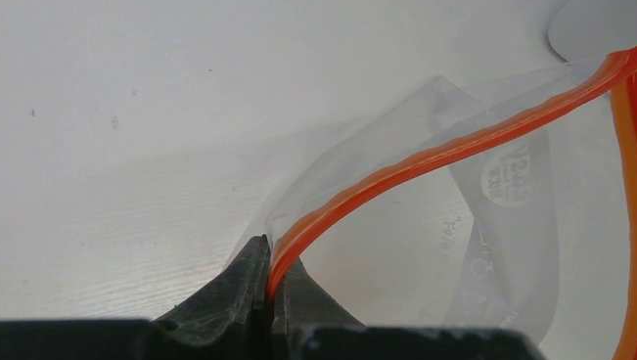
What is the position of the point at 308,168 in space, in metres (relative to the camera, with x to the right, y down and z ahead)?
(-0.010, -0.010, 0.396)

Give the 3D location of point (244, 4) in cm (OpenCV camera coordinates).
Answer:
(-7.9, -18.5, 45.1)

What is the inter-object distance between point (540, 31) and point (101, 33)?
47.8 cm

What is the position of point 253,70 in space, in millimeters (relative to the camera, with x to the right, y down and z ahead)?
(-65, -109, 425)

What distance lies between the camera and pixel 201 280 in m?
0.347

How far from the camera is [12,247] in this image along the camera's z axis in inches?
12.95

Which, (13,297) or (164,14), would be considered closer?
(13,297)

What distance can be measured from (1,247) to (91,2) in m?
0.256

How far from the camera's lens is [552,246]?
41.9 cm

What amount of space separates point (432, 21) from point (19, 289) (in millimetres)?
481

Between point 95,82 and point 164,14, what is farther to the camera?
point 164,14

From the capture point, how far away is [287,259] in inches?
4.69

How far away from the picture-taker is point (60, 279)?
327mm

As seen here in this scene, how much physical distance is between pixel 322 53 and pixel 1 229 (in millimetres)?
338

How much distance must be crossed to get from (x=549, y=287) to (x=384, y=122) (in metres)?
0.218

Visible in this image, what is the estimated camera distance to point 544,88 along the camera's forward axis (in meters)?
0.471

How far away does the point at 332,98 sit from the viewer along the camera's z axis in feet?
1.409

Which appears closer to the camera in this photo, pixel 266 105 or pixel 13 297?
pixel 13 297

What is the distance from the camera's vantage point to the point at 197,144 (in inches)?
15.27

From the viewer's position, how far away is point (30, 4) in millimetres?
408

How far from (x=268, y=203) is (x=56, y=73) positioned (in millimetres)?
238
